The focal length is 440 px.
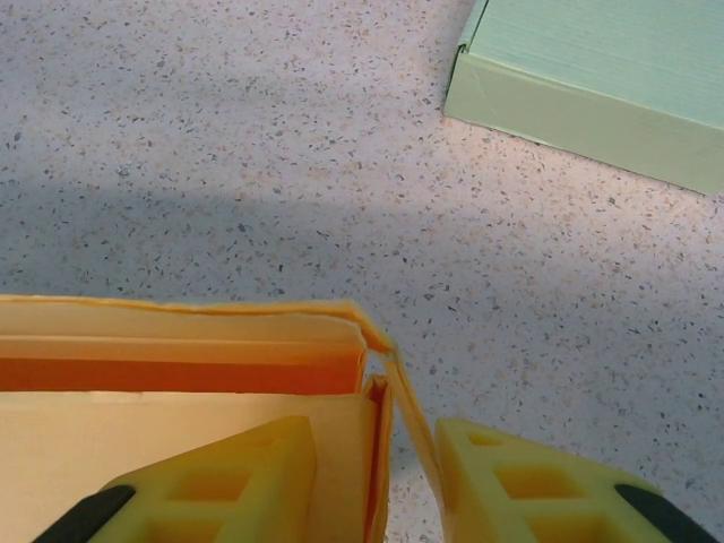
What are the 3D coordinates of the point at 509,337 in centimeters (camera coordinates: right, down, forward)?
(6.7, 2.8, 20.3)

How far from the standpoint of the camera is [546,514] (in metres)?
0.057

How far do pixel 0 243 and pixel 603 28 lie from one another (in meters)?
0.312

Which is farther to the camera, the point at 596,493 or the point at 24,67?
the point at 24,67

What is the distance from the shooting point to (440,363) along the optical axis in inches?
7.85

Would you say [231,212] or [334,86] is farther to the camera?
[334,86]

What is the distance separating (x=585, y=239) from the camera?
0.723ft

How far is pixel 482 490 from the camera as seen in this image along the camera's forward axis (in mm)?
62

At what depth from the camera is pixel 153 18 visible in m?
0.264

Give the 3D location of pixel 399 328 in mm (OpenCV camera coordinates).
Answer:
(17, 24, 204)

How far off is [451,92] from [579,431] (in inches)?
6.83

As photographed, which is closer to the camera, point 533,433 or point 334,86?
point 533,433

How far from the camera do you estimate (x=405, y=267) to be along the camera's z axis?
21.4 cm

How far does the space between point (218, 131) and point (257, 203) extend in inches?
1.95

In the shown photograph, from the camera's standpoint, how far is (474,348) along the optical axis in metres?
0.202

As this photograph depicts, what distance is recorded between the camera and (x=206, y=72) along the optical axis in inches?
9.90

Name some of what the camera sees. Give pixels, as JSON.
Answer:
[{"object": "paper box", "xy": [171, 328]}]

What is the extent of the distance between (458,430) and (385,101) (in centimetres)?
20.7
